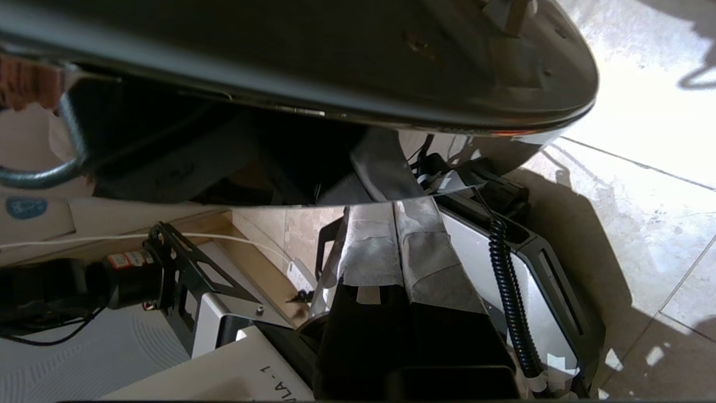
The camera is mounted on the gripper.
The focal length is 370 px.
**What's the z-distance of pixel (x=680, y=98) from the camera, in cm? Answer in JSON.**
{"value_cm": 51.8}

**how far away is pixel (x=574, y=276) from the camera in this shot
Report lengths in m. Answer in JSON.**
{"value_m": 0.677}

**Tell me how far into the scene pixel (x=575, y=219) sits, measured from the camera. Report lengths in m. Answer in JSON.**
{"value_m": 0.655}

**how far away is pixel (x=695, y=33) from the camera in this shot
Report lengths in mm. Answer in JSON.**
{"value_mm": 494}

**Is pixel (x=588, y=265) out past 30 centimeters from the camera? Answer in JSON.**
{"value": true}

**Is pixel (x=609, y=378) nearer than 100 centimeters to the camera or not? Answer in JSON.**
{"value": true}

